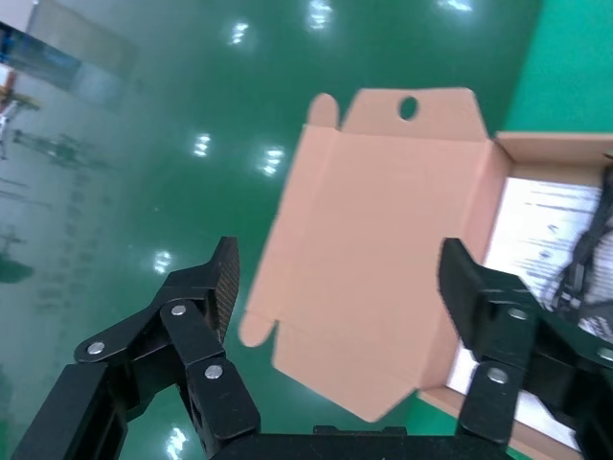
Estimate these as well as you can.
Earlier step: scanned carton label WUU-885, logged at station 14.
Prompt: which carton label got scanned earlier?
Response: The scanned carton label was WUU-885.

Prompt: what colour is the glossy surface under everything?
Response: The glossy surface is green.

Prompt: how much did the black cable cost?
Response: Can't tell from the photo

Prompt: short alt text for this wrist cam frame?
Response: Gripper above an open cardboard box

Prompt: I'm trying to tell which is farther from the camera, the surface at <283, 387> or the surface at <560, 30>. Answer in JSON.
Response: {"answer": "surface at <283, 387>"}

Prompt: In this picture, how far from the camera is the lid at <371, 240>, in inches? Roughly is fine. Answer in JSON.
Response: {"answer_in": 16}

